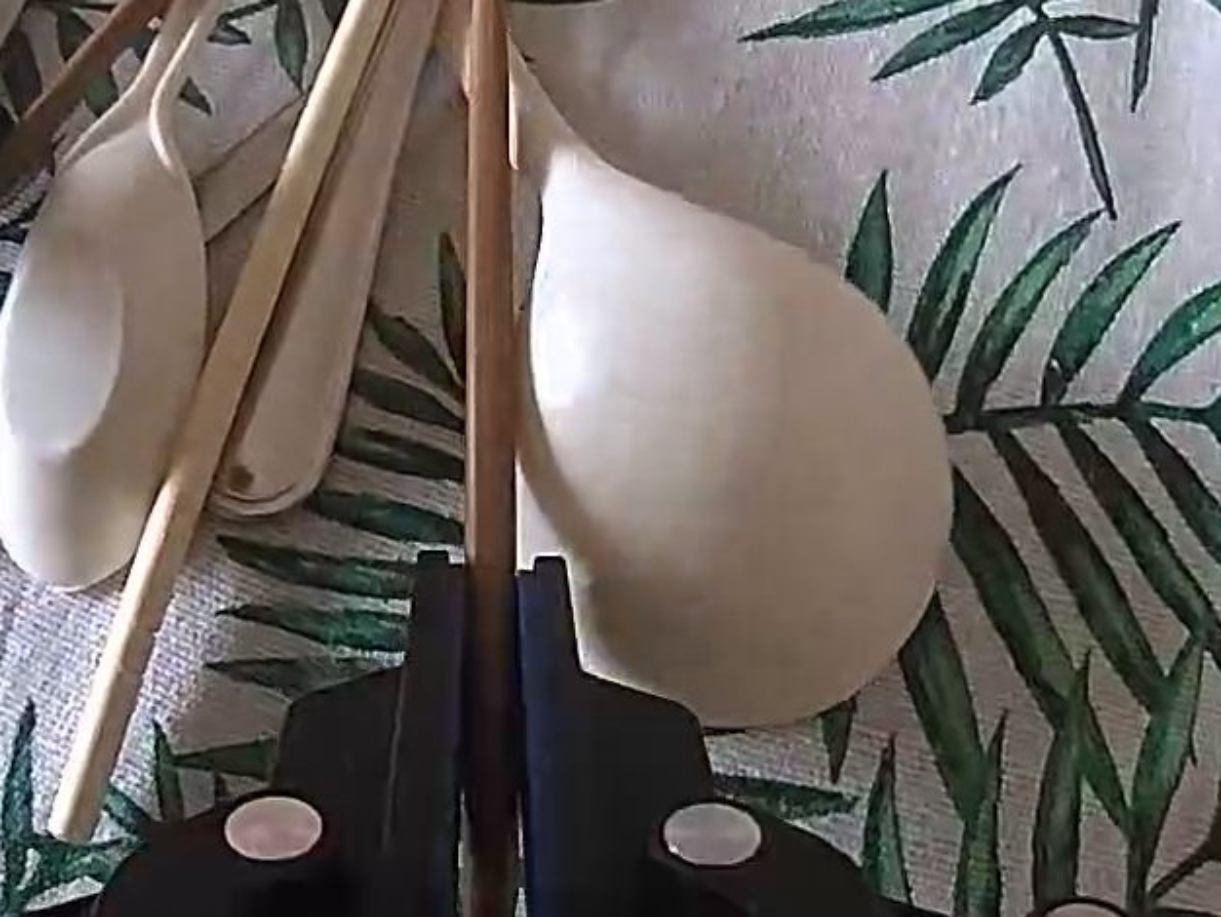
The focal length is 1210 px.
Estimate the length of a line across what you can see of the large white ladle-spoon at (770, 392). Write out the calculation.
Real size ≈ 4.6 cm
Edge pixels: (527, 397), (928, 390)
Size in the image = √((928 - 527)² + (397 - 390)²) = 401 px
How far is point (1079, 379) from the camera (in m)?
0.148
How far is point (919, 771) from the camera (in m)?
0.127
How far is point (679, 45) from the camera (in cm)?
17.8
